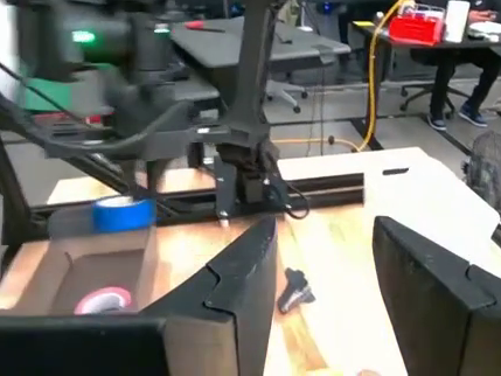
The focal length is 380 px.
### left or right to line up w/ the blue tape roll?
Left.

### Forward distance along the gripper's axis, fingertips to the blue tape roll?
Approximately 28.0 cm.

